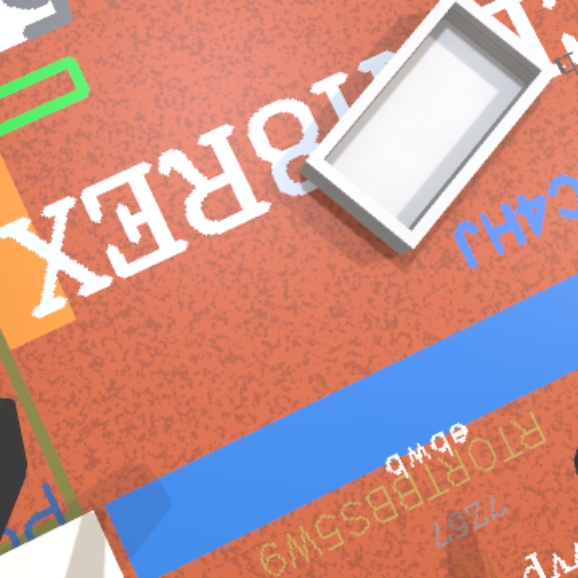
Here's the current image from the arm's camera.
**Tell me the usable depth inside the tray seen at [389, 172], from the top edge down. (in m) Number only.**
0.009

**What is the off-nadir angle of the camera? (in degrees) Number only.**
8

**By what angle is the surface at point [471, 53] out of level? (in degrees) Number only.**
1

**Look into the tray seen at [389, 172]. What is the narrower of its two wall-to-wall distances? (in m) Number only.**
0.033

